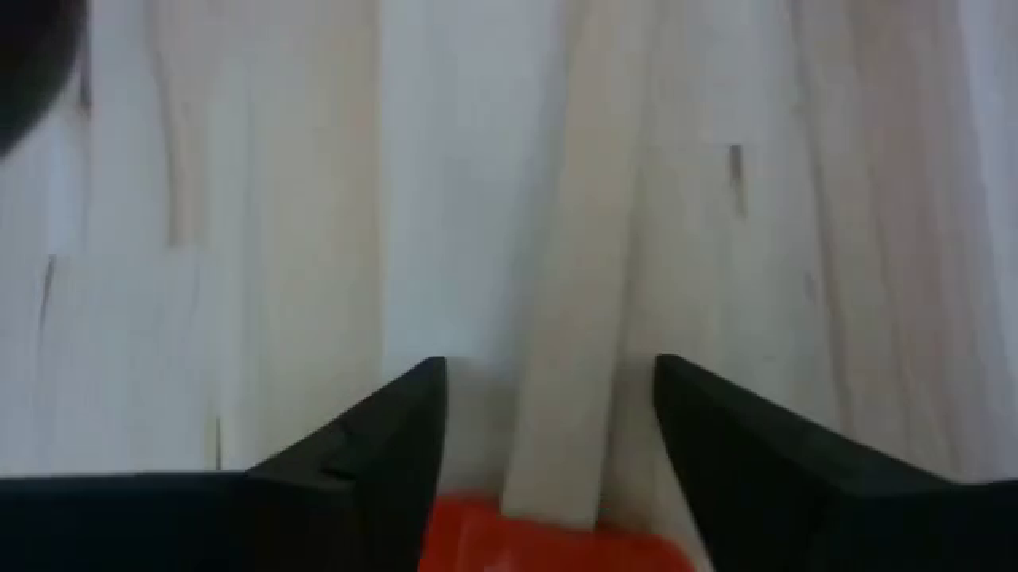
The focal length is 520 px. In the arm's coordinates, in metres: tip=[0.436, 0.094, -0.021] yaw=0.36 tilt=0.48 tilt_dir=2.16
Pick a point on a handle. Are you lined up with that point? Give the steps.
Handle: at (567, 396)
Spot straight below the gripper: (559, 380)
Error right in the picture ≈ 0.001 m
Error up in the picture ≈ -0.003 m
Picture right, in the arm's axes = (cos(yaw), sin(yaw)) = (cos(0.36), sin(0.36)) = (0.936, 0.352)
Picture up, in the arm's axes = (-sin(yaw), cos(yaw)) = (-0.352, 0.936)
Move = error right · picture right + error up · picture up = 0.001 · (0.936, 0.352) + (-0.003) · (-0.352, 0.936) = (0.002, -0.002) m
Target = tip + move = (0.436, 0.094) + (0.002, -0.002) = (0.438, 0.092) m
Distance to move = √(0.002² + (-0.002)²) = 0.003 m
Lined up (within 0.02 m)? 0.003 < 0.02, so yes
